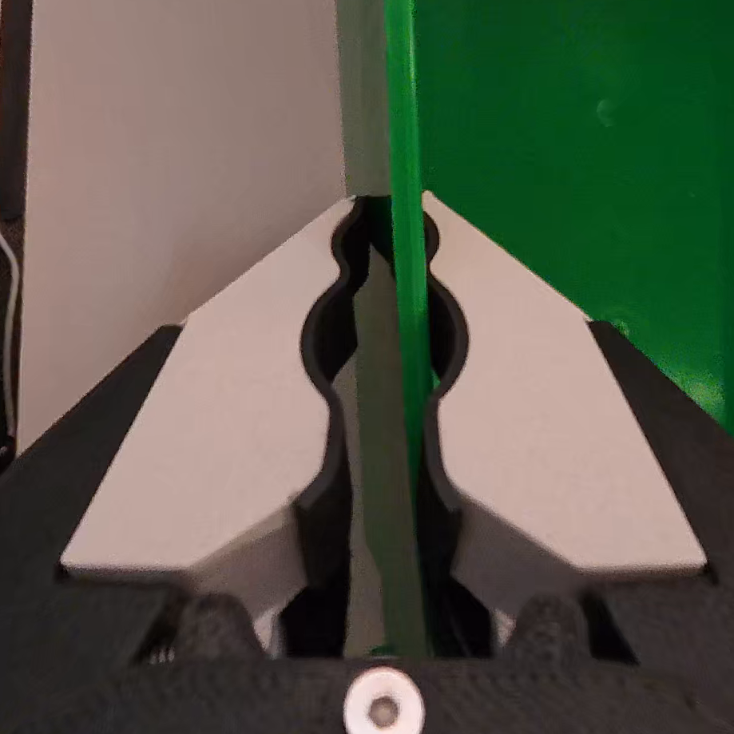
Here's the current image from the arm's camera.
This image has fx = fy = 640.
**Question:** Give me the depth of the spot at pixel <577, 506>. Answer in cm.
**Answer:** 7 cm

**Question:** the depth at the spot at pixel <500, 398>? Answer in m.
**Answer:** 0.08 m

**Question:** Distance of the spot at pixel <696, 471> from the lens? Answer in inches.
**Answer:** 3 in

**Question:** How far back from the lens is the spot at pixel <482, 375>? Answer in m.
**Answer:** 0.09 m

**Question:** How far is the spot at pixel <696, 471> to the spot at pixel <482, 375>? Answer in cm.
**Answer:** 3 cm

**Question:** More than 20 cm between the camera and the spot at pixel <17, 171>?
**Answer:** yes

